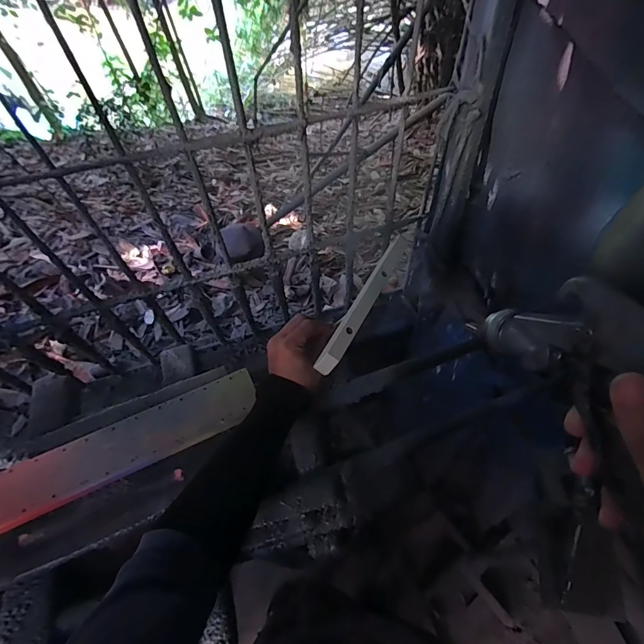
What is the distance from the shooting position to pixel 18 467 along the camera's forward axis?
0.587m

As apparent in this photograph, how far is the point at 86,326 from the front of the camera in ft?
6.259

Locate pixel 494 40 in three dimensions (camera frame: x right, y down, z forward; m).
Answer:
(0.280, -0.452, 0.636)

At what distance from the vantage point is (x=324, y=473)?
2.104 feet

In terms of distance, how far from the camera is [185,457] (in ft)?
1.933

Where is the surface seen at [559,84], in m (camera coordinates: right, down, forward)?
(0.371, -0.366, 0.602)

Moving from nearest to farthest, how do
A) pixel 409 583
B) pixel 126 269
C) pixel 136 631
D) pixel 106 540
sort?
pixel 136 631, pixel 106 540, pixel 409 583, pixel 126 269

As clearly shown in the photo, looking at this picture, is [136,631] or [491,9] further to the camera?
[491,9]

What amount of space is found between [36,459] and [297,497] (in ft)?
1.327

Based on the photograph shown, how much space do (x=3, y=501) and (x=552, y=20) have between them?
3.447ft

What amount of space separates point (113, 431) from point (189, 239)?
211.9 cm

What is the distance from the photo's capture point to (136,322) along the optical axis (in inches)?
76.38

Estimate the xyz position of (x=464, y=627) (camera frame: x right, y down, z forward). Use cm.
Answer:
(43.9, 94.4, 109.4)

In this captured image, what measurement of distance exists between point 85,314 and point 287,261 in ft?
3.819

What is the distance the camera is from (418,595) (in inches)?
46.59

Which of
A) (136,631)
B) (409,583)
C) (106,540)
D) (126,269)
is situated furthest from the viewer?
(126,269)

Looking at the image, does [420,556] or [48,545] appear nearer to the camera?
[48,545]

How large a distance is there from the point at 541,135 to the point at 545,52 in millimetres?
116

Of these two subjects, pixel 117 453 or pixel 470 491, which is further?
pixel 470 491

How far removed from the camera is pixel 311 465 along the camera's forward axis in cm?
67.9

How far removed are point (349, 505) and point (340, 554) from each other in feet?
0.271

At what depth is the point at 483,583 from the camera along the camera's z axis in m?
1.122

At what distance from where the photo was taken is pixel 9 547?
1.723 ft
